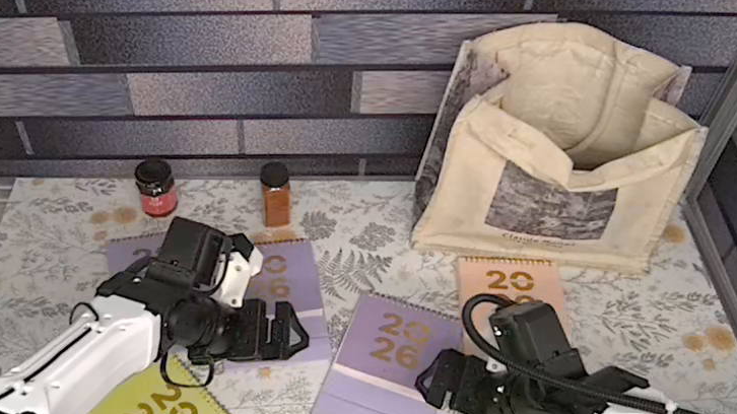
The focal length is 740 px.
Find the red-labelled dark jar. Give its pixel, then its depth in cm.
(156, 188), 113.0 cm
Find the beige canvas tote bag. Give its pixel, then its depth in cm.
(575, 143), 112.2 cm
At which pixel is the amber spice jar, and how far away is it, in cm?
(274, 175), 110.7 cm
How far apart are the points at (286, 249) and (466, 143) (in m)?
0.319
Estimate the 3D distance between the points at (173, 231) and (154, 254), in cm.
39.5
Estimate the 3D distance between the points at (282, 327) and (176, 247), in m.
0.154
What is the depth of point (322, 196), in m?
1.219
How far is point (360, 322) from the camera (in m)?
1.044
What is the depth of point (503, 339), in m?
0.734
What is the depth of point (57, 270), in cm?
112.2
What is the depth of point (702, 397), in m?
0.984
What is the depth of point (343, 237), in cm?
116.2
